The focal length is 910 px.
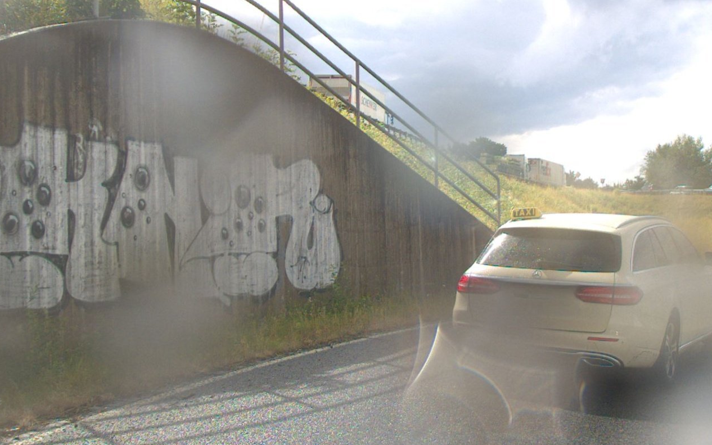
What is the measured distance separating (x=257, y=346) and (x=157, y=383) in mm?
2036

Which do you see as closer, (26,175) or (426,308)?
(26,175)

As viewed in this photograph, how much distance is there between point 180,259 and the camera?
1153cm

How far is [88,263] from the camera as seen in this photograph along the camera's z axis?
1019 centimetres

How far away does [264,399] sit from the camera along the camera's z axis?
714 centimetres

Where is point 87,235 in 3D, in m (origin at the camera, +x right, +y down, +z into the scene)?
(-2.96, 0.14, 10.22)

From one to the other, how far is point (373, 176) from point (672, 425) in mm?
8542

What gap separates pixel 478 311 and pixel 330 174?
679 centimetres

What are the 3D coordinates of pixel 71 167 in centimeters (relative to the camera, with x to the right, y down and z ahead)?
(-306, -56, 995)

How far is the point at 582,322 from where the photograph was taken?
7.26 m

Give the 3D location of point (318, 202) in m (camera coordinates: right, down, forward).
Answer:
(-0.57, -0.30, 13.86)

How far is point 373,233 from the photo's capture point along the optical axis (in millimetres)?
14905

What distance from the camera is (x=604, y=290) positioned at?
7181 mm

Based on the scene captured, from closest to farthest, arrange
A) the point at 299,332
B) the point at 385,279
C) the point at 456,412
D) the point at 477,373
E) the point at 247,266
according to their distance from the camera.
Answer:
the point at 456,412
the point at 477,373
the point at 299,332
the point at 247,266
the point at 385,279

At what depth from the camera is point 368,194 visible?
48.9ft

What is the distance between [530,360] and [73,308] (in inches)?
203

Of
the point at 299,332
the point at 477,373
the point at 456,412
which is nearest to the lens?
the point at 456,412

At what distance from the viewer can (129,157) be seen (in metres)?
10.7

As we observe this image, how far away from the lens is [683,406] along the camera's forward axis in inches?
283

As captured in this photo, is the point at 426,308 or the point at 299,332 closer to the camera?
the point at 299,332

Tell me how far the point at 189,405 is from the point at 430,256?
9.54 metres

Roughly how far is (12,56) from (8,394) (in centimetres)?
344
